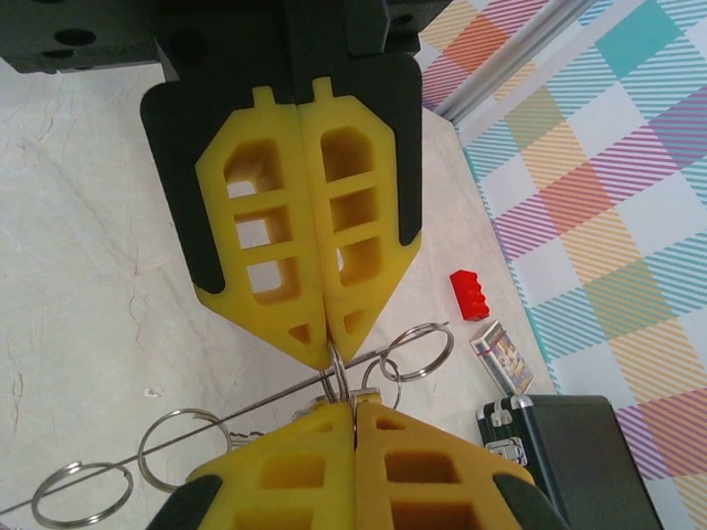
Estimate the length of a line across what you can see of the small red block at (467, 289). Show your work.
Real span ≈ 6.7 cm
Edges: (460, 270), (478, 319)
Apparent span = √((478 - 460)² + (319 - 270)²) = 52 px
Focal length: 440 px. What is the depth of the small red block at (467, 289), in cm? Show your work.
Distance = focal length · real span / apparent span = 440 · 6.7 / 52 = 56.7 cm
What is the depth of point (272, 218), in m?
0.092
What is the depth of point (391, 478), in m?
0.073
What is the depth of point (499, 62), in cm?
79.4
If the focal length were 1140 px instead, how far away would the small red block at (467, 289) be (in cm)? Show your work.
Distance = focal length · real span / apparent span = 1140 · 6.7 / 52 = 146.9 cm
